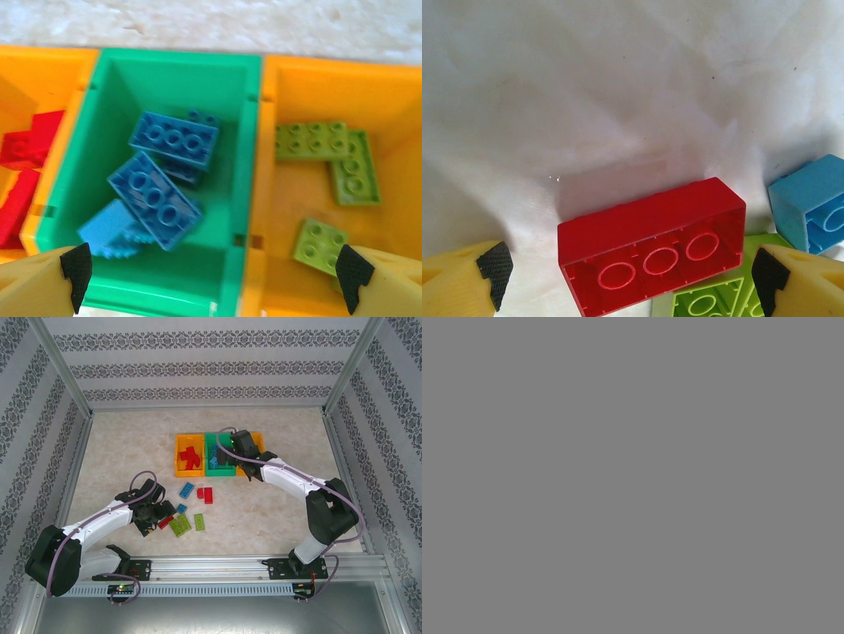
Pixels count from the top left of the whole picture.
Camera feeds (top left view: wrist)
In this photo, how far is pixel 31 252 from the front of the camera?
15.5 cm

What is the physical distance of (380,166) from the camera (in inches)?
8.43

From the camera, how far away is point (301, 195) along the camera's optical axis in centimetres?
21.7

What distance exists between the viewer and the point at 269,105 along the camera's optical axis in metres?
0.163

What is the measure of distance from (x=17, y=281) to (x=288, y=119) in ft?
0.667

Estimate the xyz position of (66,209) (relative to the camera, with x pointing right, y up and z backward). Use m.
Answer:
(-0.090, -0.030, -0.161)

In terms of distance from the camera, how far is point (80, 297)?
0.089 metres

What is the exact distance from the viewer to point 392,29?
0.268m

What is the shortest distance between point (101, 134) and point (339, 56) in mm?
241

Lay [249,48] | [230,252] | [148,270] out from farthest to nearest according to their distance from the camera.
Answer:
1. [249,48]
2. [148,270]
3. [230,252]

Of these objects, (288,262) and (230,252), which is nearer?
(230,252)

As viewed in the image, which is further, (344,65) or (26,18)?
(26,18)

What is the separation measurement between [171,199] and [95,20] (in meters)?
0.269

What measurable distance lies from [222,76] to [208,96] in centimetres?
2.5

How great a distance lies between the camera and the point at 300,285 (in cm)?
19.4

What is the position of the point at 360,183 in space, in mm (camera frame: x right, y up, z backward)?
(120, -18, -206)

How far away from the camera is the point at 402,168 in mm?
188
